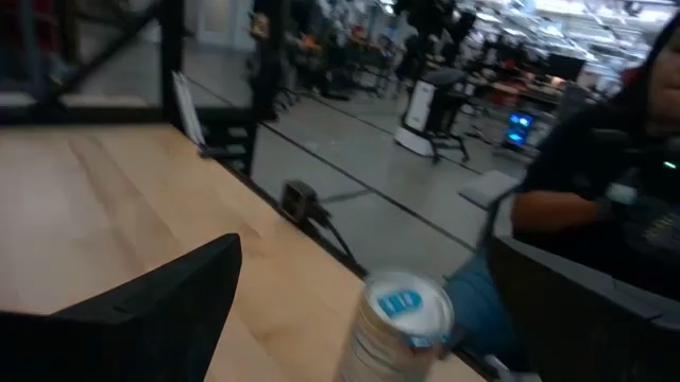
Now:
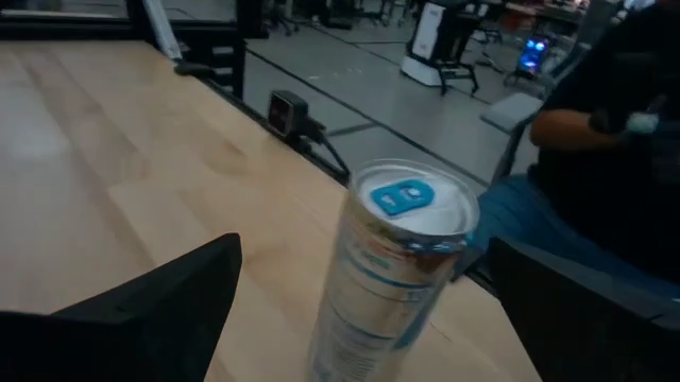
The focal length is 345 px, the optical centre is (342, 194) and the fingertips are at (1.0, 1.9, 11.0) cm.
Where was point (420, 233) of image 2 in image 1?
[411, 332]
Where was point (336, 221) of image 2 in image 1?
[349, 312]
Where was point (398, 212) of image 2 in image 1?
[396, 314]
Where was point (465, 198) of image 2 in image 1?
[444, 302]
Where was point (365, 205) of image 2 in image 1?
[373, 308]
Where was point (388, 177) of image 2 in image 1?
[390, 285]
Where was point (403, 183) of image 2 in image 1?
[400, 292]
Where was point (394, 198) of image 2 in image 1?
[393, 303]
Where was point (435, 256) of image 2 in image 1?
[421, 347]
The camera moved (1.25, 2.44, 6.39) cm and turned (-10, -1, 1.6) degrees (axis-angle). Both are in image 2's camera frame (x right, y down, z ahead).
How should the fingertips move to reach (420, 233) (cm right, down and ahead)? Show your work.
Match in image 1: (411, 332)
Lens distortion: small
Without the rotation = (411, 332) rotated by (10, 1, -1.6) degrees = (416, 265)
Disparity in y = 265 - 233 = 32 px
Pixels from centre = 265 - 194 = 71 px
Depth = (focal length * move down - pixels from centre * move ahead) / disparity = (345 * 2.44 - 71 * 6.39) / 32 = (841.8 - 453.69) / 32 = 388.11 / 32 = 12.1 cm
Right of the camera = (x - centre x) * depth / focal length = (420 - 342) * 12.1 / 345 = 2.7 cm
Down from the camera = (y - centre y) * depth / focal length = (233 - 194) * 12.1 / 345 = 1.4 cm
Offset = (right, down, depth) - fingertips = (2.7, 1.4, 12.1) - (1.0, 1.9, 11.0) = (1.7, -0.5, 1.1) cm
Between the fingers? maybe
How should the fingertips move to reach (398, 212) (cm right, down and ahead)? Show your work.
Match in image 1: (396, 314)
Lens distortion: small
Without the rotation = (396, 314) rotated by (10, 1, -1.6) degrees = (402, 248)
Disparity in y = 248 - 212 = 36 px
Pixels from centre = 248 - 194 = 54 px
Depth = (focal length * move down - pixels from centre * move ahead) / disparity = (345 * 2.44 - 54 * 6.39) / 36 = (841.8 - 345.06) / 36 = 496.74 / 36 = 13.8 cm
Right of the camera = (x - centre x) * depth / focal length = (398 - 342) * 13.8 / 345 = 2.2 cm
Down from the camera = (y - centre y) * depth / focal length = (212 - 194) * 13.8 / 345 = 0.7 cm
Offset = (right, down, depth) - fingertips = (2.2, 0.7, 13.8) - (1.0, 1.9, 11.0) = (1.2, -1.2, 2.8) cm
Between the fingers? no
